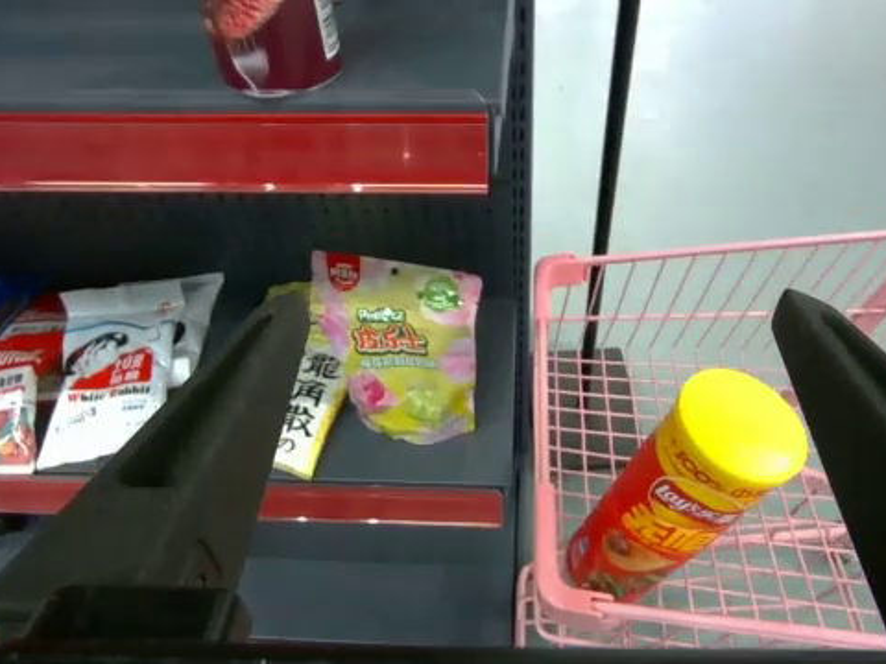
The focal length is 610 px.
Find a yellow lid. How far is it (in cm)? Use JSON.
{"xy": [744, 430], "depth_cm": 30.6}
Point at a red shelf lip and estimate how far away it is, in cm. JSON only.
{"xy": [257, 154], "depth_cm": 32.5}
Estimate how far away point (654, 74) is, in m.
2.233
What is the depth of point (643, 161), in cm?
190.9
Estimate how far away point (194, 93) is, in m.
0.333
